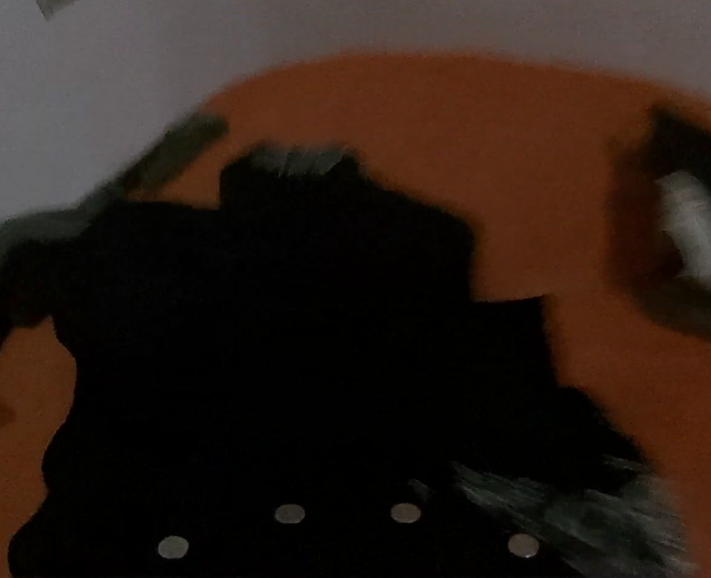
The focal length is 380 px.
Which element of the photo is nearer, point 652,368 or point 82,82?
point 652,368

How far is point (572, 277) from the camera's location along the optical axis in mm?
216

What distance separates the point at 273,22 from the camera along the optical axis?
756mm

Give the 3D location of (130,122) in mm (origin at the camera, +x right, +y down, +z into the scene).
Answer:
(-455, -362, 621)

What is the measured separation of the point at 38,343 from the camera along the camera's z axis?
304 mm

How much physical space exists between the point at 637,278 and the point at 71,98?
0.88 metres

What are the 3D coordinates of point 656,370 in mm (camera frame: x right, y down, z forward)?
(174, 39, 160)

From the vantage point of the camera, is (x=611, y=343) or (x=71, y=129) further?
(x=71, y=129)

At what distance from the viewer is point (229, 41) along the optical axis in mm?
707

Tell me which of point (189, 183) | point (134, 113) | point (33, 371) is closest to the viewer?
point (33, 371)

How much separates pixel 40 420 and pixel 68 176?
0.55 meters

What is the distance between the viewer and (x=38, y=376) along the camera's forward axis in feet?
0.89

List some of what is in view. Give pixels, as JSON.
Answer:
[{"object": "orange cover", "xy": [471, 122]}]

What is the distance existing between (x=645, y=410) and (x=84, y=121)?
0.89 metres

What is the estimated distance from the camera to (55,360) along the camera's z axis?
0.28 m

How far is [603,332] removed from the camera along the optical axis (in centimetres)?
18.5

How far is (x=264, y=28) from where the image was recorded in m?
0.75

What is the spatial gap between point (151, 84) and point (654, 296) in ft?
2.87
